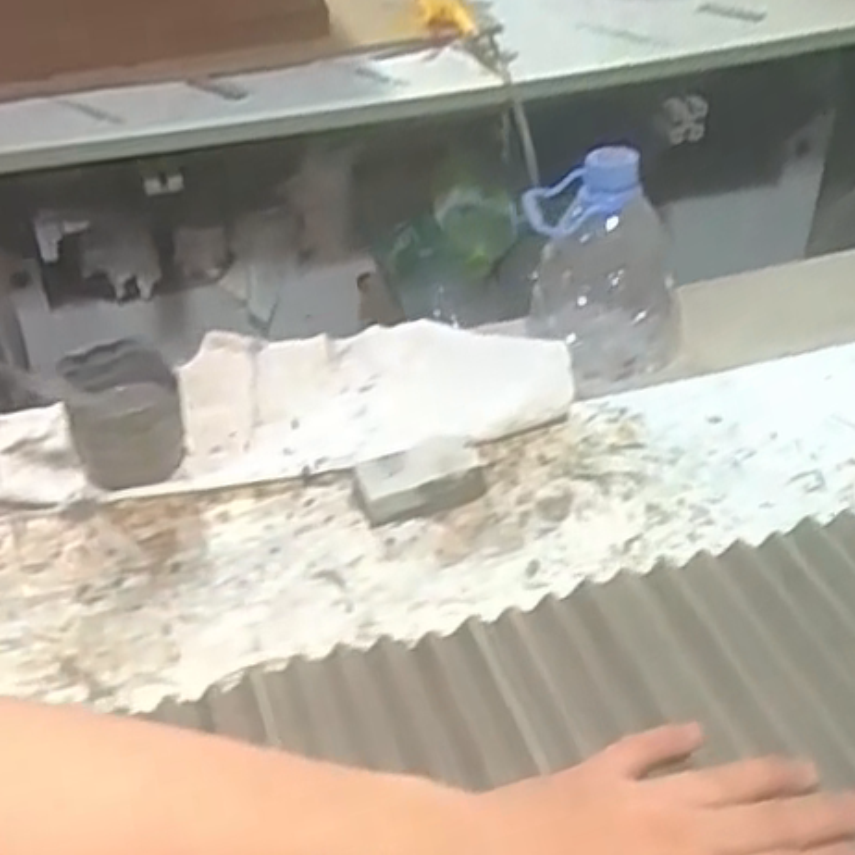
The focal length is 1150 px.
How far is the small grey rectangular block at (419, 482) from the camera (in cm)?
64.5
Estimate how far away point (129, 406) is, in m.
0.625
